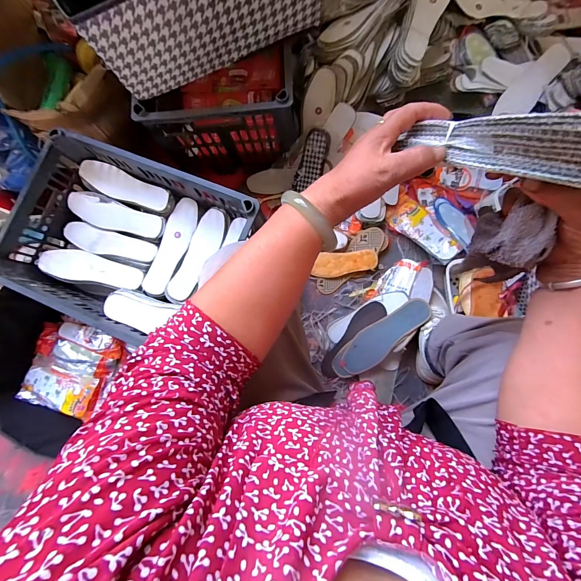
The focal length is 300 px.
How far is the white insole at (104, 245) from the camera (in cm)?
71.8
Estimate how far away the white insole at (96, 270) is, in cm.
69.6
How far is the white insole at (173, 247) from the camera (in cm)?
69.6
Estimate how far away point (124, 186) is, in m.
0.69
